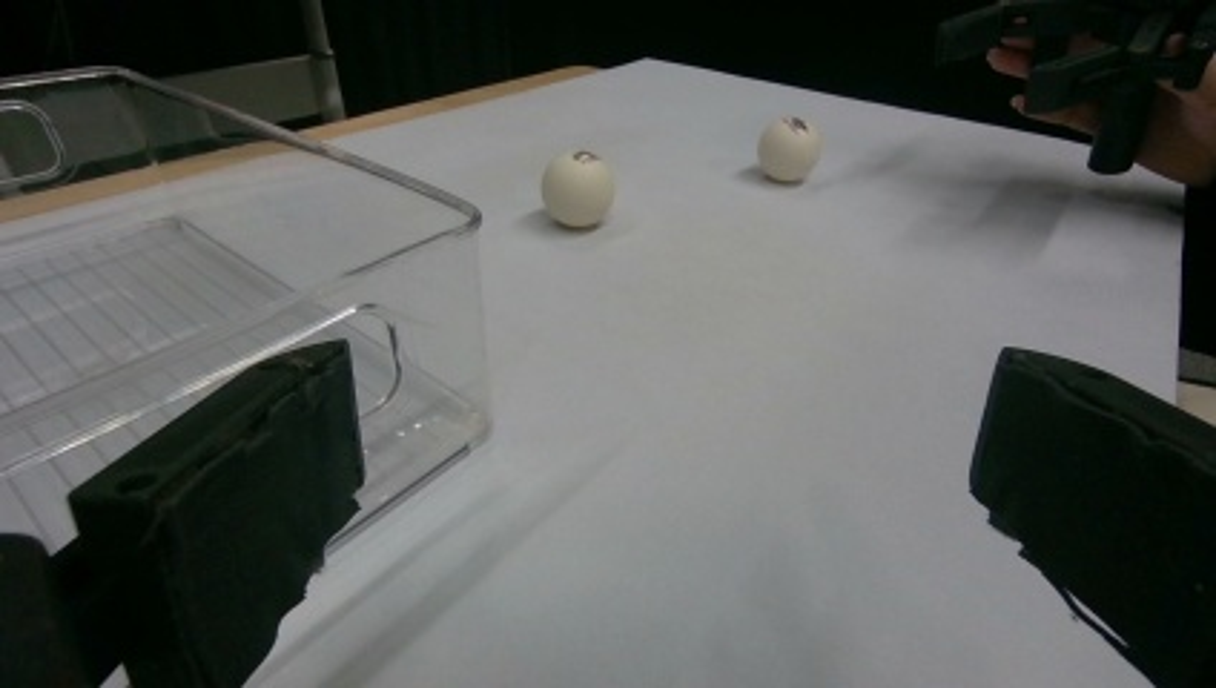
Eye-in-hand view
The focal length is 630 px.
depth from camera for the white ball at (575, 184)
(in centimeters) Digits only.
32.4
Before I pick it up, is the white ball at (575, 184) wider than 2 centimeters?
Yep.
